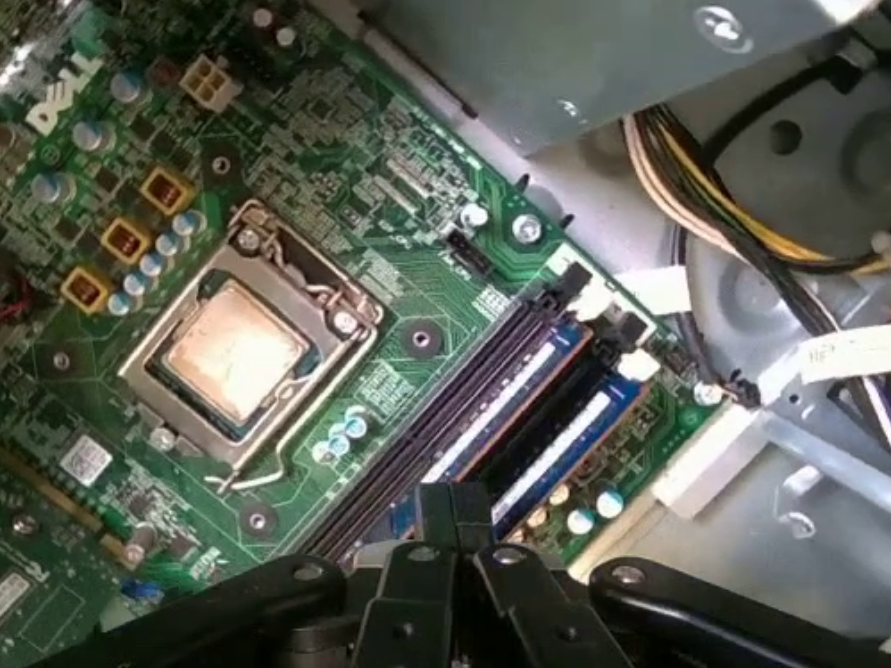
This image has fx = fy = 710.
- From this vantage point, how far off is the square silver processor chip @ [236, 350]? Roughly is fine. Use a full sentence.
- By my estimate, the square silver processor chip @ [236, 350] is 8 inches from the camera.
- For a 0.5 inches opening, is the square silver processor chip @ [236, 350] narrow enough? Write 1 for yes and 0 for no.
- 0
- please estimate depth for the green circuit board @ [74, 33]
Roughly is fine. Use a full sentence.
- The z-distance from the camera to the green circuit board @ [74, 33] is 8 inches.
